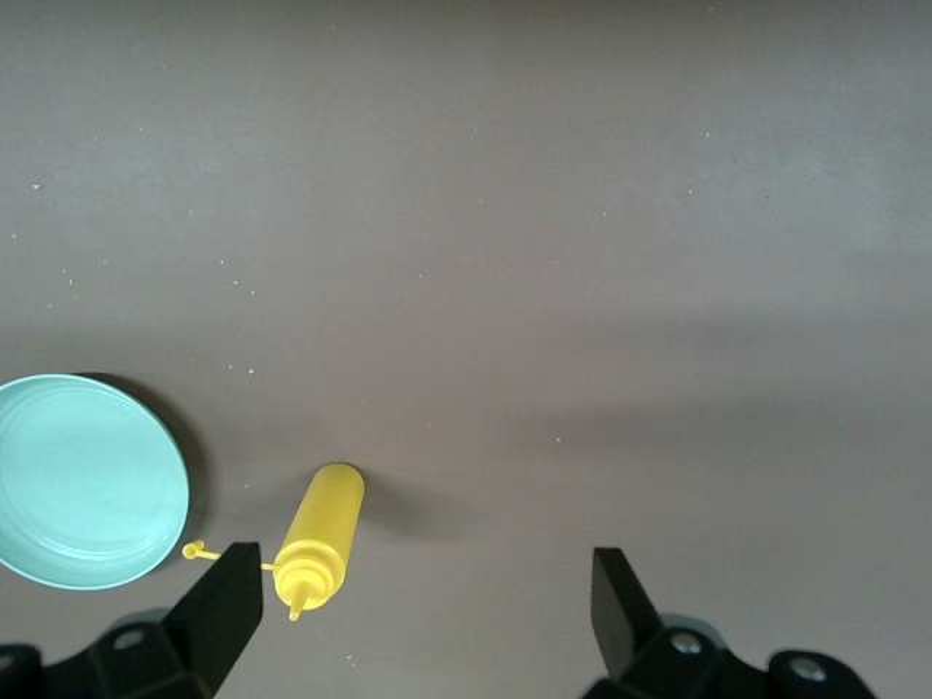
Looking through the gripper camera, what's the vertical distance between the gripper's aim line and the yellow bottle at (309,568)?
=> The gripper's vertical error to the yellow bottle at (309,568), expressed in its own frame, is 4.0 inches down.
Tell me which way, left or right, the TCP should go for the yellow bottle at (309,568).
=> In the photo, the yellow bottle at (309,568) is found to the left of the gripper.
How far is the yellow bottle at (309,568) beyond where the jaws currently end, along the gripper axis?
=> The gripper's remaining advance to be level with the yellow bottle at (309,568) is 7.4 inches.
